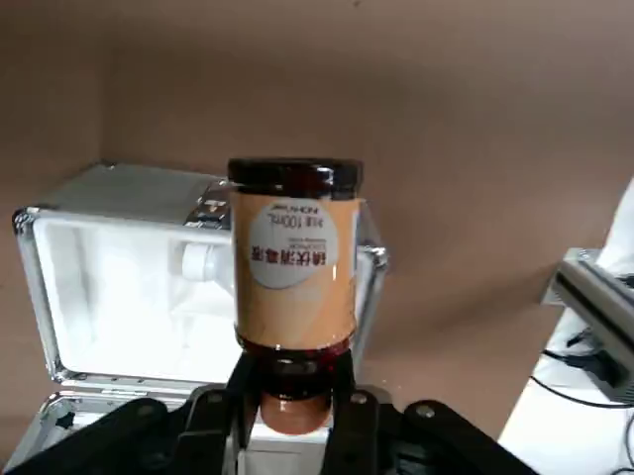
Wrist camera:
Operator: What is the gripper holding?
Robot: An upside-down brown bottle with an orange label
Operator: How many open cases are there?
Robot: One
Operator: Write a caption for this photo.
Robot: A gripper holds up an inverted bottle in front of an open silver case with a white interior.
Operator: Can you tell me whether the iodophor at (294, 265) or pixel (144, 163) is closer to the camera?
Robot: iodophor at (294, 265)
